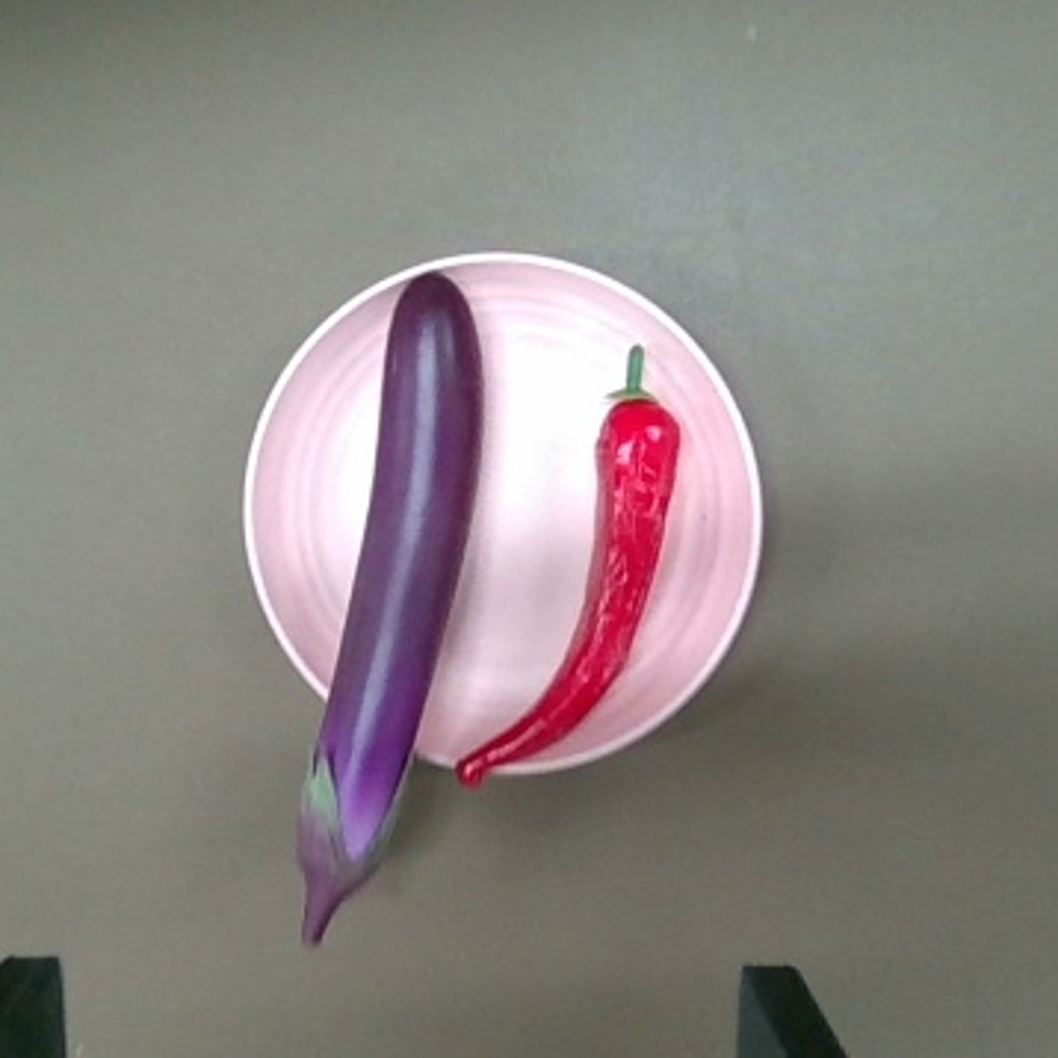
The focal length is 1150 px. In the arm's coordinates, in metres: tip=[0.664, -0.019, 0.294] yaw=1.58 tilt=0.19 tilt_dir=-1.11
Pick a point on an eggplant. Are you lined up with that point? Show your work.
Eggplant: at (403, 589)
Spot straight below the gripper: (582, 582)
Error right in the picture ≈ -0.062 m
Error up in the picture ≈ 0.006 m
Picture right, in the arm's axes = (cos(yaw), sin(yaw)) = (cos(1.58), sin(1.58)) = (-0.009, 1.000)
Picture up, in the arm's axes = (-sin(yaw), cos(yaw)) = (-1.000, -0.009)
Move = error right * picture right + error up * picture up = -0.062 * (-0.009, 1.000) + 0.006 * (-1.000, -0.009) = (-0.005, -0.062) m
New position = tip + move = (0.664, -0.019) + (-0.005, -0.062) = (0.659, -0.081) m
Length of the move = sqrt((-0.005)^2 + (-0.062)^2) = 0.062 m
Lined up (within 0.02 m)? 0.062 >= 0.02, so no
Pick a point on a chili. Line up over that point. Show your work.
Chili: at (613, 589)
Spot straight below the gripper: (582, 582)
Error right in the picture ≈ 0.013 m
Error up in the picture ≈ 0.002 m
Picture right, in the arm's axes = (cos(yaw), sin(yaw)) = (cos(1.58), sin(1.58)) = (-0.009, 1.000)
Picture up, in the arm's axes = (-sin(yaw), cos(yaw)) = (-1.000, -0.009)
Move = error right * picture right + error up * picture up = 0.013 * (-0.009, 1.000) + 0.002 * (-1.000, -0.009) = (-0.002, 0.013) m
New position = tip + move = (0.664, -0.019) + (-0.002, 0.013) = (0.662, -0.006) m
Length of the move = sqrt((-0.002)^2 + 0.013^2) = 0.013 m
Lined up to begin with (within 0.02 m)? 0.013 < 0.02, so yes
